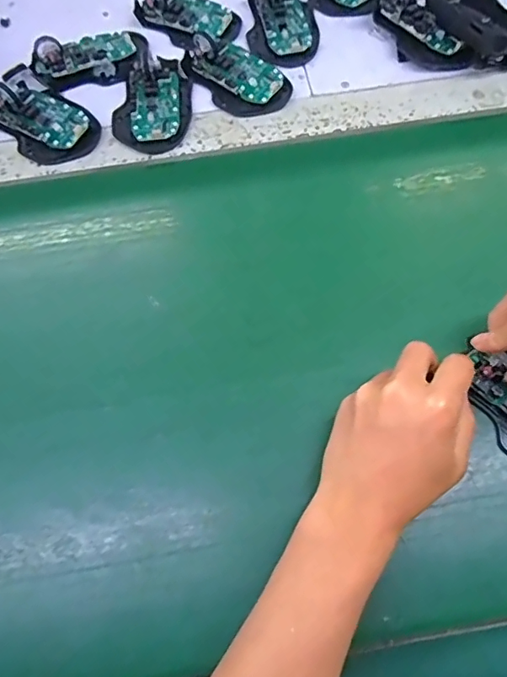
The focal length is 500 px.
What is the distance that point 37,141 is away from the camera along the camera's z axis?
46.9 cm

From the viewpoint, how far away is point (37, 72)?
0.50 meters

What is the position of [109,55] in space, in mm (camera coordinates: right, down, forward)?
(-145, -286, 505)

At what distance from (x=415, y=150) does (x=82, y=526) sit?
1.336 ft

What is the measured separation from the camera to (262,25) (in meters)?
0.52

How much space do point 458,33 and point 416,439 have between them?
42.6 centimetres

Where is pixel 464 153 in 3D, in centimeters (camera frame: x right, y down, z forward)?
(18.9, -16.6, 43.8)

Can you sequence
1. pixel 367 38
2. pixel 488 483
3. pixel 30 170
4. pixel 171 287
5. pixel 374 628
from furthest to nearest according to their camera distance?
pixel 367 38 > pixel 30 170 > pixel 171 287 > pixel 488 483 > pixel 374 628

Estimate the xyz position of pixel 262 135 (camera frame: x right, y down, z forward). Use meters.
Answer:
(0.009, -0.191, 0.465)

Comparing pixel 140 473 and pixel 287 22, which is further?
pixel 287 22

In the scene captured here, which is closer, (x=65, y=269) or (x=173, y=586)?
(x=173, y=586)

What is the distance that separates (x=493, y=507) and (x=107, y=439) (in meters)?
0.27

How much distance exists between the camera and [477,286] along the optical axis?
1.295ft

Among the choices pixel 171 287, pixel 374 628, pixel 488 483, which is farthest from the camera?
pixel 171 287

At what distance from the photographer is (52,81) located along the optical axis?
1.654 feet

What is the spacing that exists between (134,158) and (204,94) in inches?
3.97

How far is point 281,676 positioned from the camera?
0.25 m

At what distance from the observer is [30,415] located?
36.6cm

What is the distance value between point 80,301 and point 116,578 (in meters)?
0.21

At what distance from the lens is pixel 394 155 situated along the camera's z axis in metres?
0.44

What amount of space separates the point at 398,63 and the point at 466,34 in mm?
66

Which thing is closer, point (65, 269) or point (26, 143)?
point (65, 269)

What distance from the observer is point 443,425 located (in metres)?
0.27
